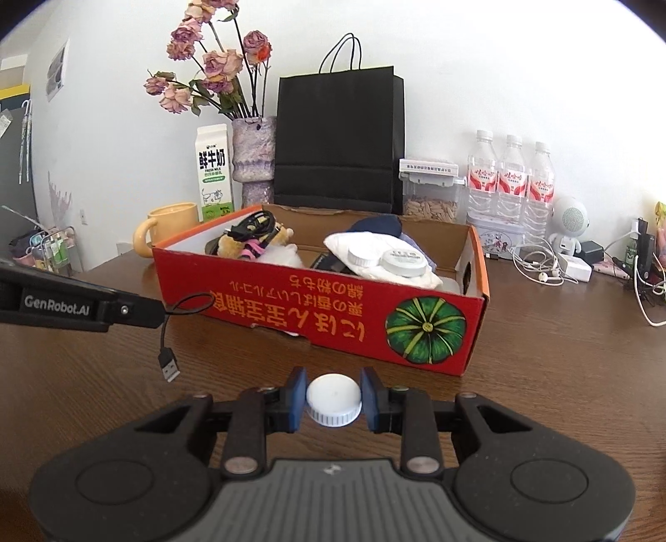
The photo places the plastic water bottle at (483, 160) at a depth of 50.5 centimetres.
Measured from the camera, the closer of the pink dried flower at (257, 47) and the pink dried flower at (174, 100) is the pink dried flower at (257, 47).
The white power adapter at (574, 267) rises 2.8 centimetres from the table.
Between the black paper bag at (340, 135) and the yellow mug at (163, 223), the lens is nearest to the yellow mug.
